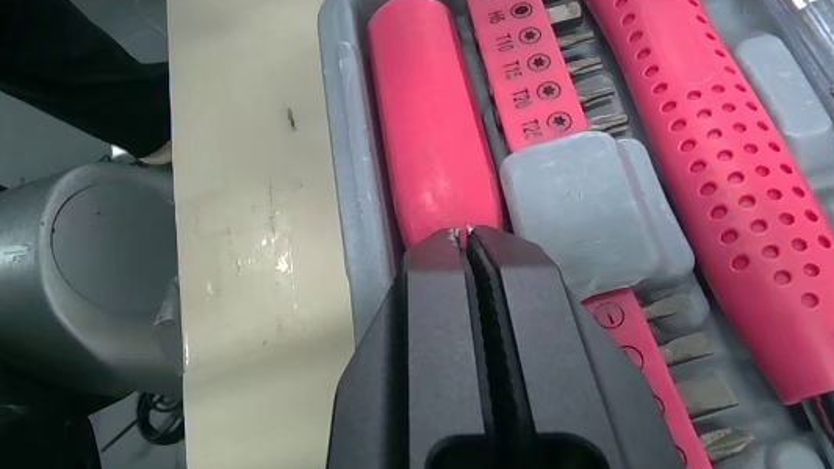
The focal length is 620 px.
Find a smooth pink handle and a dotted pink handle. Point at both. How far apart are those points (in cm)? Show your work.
Smooth pink handle: at (431, 110), depth ≈ 12.4 cm
Dotted pink handle: at (714, 125), depth ≈ 11.3 cm
Difference across the image ≈ 5.2 cm
Depth difference = 12.4 − 11.3 = 1.1 cm
Distance = √(difference across the image² + depth difference²) = √(5.2² + 1.1²) = 5.3 cm
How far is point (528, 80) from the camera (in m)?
0.129
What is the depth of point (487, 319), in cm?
7.6
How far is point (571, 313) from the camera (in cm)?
7.2
